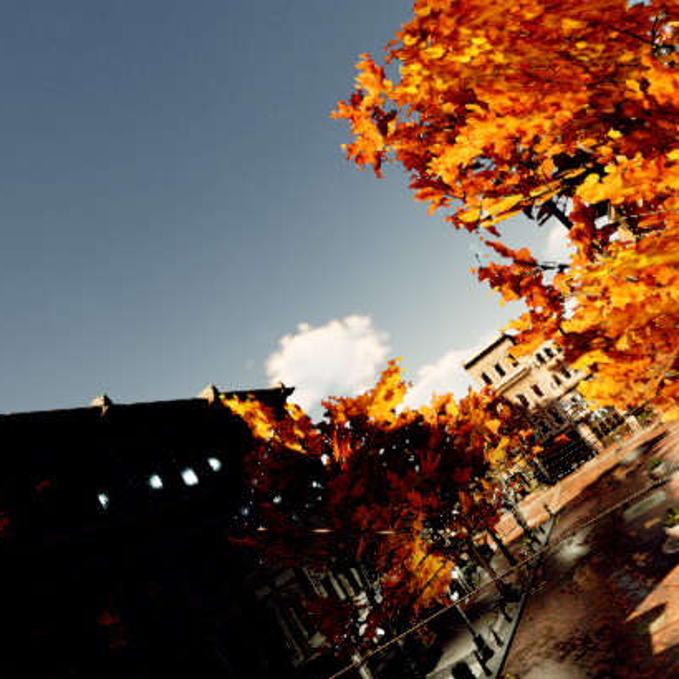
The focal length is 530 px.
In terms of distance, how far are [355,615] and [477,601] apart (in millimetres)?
13673

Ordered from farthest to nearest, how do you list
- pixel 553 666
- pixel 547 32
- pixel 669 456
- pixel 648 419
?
pixel 648 419, pixel 669 456, pixel 553 666, pixel 547 32

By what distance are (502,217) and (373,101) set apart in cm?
569

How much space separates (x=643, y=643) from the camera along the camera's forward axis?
41.5 ft

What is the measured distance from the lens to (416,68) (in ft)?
14.9

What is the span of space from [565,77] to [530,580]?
2520 centimetres

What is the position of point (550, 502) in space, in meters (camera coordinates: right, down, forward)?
(16.87, 13.00, 40.54)

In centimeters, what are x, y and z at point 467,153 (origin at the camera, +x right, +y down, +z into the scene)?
(158, -224, 639)

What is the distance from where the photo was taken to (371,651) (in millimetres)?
5150

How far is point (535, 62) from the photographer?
3.87 metres

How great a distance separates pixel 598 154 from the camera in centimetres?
526

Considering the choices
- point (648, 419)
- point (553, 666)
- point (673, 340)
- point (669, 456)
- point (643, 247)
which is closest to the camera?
point (643, 247)

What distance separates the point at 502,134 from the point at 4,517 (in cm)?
1561

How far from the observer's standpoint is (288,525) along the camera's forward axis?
16.6 metres

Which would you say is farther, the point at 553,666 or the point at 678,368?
the point at 553,666

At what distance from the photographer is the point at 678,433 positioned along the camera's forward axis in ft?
108

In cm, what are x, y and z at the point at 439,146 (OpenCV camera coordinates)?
(229, -429, 1187)

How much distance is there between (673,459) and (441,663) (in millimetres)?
16879

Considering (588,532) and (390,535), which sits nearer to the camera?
(390,535)

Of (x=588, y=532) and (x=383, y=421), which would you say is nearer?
(x=383, y=421)

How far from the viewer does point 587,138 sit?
17.8 feet

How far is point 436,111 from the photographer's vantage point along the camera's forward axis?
1412cm

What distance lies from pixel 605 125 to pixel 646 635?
14.5 metres
